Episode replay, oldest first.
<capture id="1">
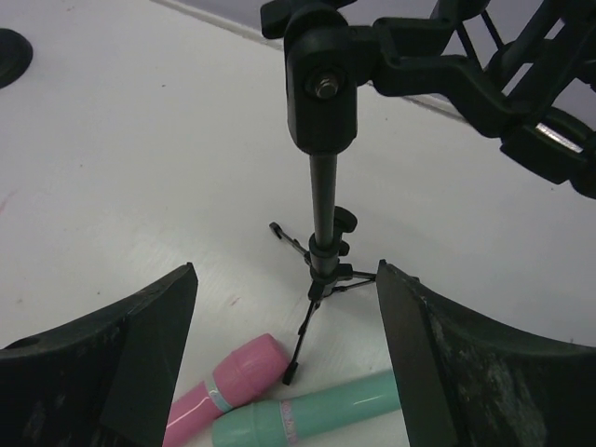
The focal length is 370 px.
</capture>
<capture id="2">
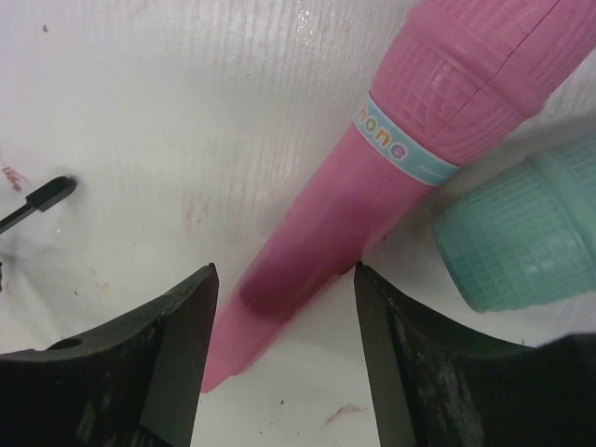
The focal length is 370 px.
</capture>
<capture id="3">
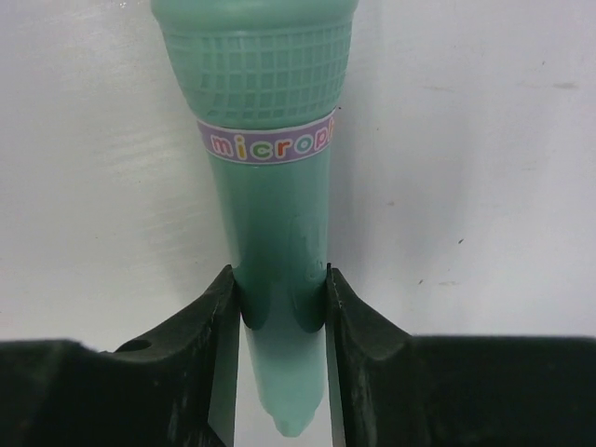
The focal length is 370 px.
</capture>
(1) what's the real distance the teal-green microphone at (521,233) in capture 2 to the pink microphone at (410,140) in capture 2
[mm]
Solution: About 41 mm apart.
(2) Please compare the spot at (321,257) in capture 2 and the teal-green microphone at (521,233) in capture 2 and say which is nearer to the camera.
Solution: That's the teal-green microphone at (521,233) in capture 2.
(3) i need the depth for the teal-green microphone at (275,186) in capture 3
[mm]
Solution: I'd say 90 mm.
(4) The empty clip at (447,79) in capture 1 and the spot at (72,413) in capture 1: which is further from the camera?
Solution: Farther: the empty clip at (447,79) in capture 1
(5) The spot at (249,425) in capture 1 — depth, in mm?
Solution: The spot at (249,425) in capture 1 sits about 302 mm away.
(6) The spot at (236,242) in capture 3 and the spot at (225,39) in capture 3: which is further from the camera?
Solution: The more distant is the spot at (236,242) in capture 3.
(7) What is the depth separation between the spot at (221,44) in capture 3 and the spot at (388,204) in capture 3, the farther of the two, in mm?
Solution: Depth difference is 77 mm.
